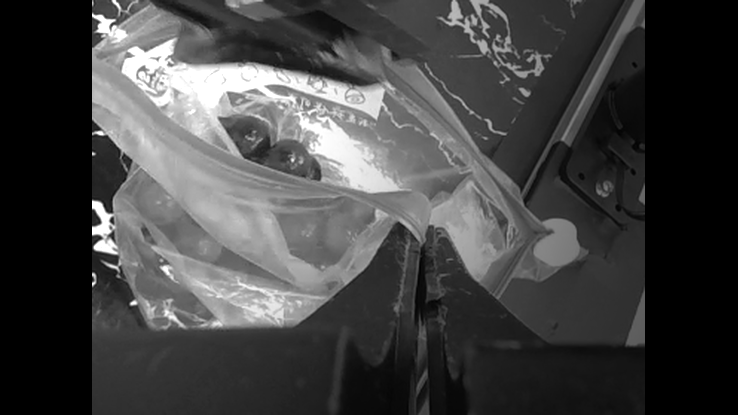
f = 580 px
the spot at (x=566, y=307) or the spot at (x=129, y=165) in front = The spot at (x=129, y=165).
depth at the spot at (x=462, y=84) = 43.3 centimetres.
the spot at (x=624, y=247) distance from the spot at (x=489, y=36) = 20.1 centimetres.
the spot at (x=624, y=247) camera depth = 44.2 centimetres.
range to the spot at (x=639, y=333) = 42.8 centimetres.
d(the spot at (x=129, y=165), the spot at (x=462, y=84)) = 23.6 centimetres.
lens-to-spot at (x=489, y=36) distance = 45.5 centimetres.
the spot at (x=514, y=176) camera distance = 43.2 centimetres.
